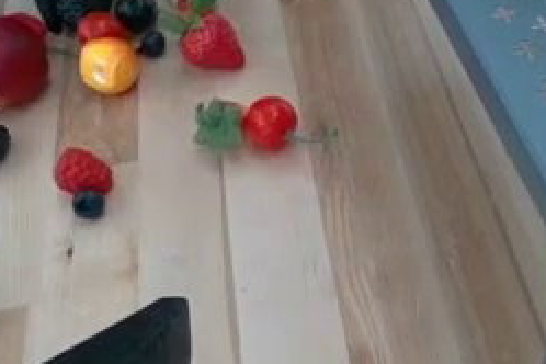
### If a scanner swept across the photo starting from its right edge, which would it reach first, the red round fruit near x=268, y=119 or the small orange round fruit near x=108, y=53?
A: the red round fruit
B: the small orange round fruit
A: the red round fruit

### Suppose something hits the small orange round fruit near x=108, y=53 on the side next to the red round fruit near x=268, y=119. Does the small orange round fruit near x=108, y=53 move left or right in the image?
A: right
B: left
B: left

